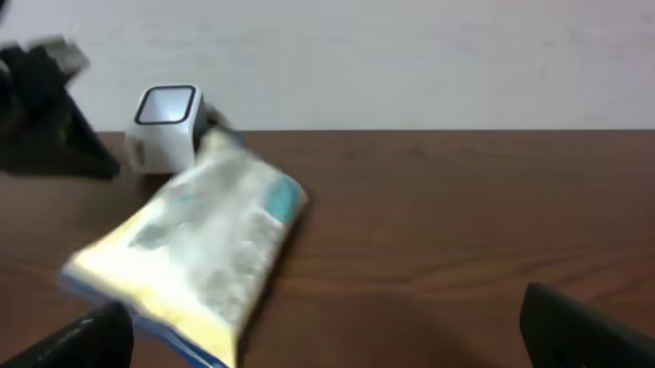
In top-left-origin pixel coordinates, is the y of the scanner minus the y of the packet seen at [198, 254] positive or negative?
negative
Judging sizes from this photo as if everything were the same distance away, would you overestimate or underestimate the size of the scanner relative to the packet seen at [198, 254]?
underestimate
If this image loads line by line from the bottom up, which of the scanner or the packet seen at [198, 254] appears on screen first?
the packet
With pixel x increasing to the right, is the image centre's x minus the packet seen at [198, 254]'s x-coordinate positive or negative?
positive
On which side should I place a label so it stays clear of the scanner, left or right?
right
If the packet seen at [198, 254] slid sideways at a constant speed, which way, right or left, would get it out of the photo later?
right
